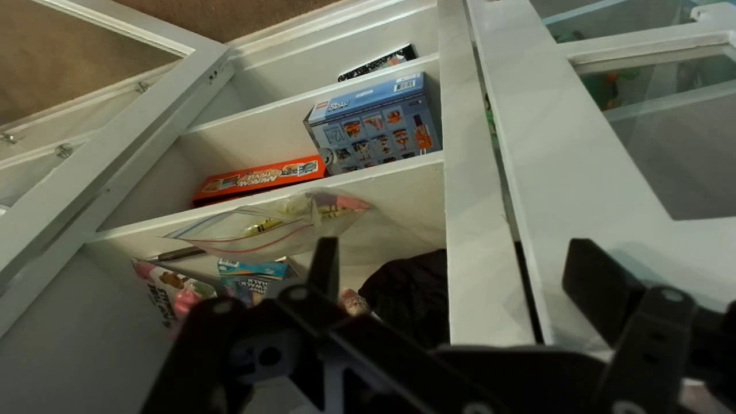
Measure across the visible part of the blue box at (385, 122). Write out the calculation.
Real size ≈ 19.6 cm
Opposite edges: (314, 142), (431, 110)
Size in the image = √((431 − 314)² + (142 − 110)²) = 121 px
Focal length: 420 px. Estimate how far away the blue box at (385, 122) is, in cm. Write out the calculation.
Depth = focal length × real size / size in the image = 420 × 19.6 / 121 = 68.0 cm
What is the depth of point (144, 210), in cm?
68.9
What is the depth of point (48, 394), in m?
0.50
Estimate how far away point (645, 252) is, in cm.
16.9
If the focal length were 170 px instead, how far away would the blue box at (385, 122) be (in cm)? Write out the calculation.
Depth = focal length × real size / size in the image = 170 × 19.6 / 121 = 27.5 cm
